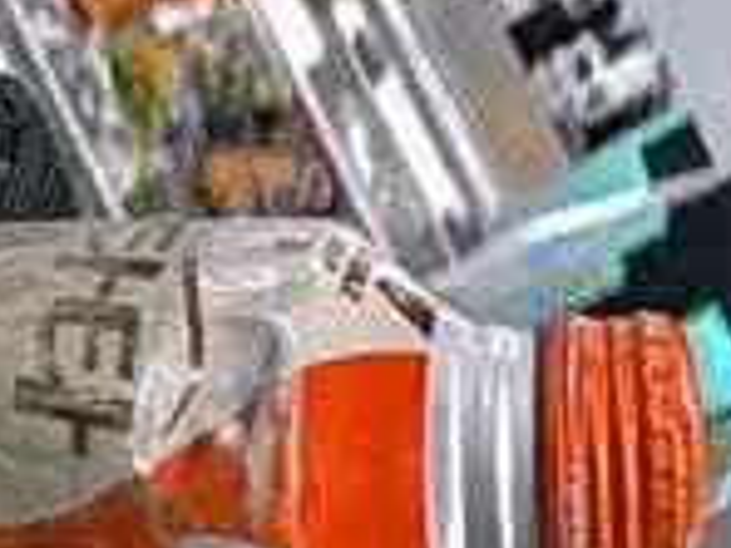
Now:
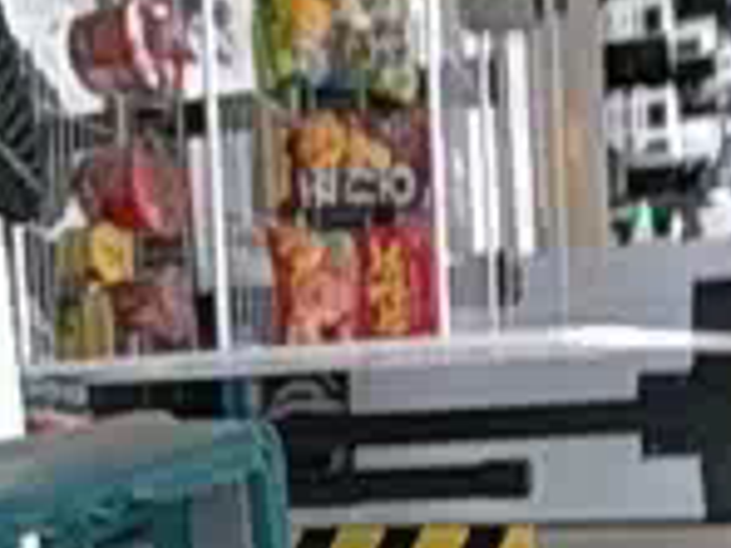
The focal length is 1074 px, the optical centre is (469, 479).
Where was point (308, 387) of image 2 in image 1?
hidden
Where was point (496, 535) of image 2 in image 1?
hidden
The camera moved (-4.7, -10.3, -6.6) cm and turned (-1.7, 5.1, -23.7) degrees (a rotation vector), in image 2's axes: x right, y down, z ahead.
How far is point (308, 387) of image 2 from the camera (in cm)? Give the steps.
Same point in image 1: hidden, so can't triangulate
Estimated depth ≈ 238.3 cm
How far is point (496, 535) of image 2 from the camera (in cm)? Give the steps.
Same point in image 1: hidden, so can't triangulate
Estimated depth ≈ 225.3 cm
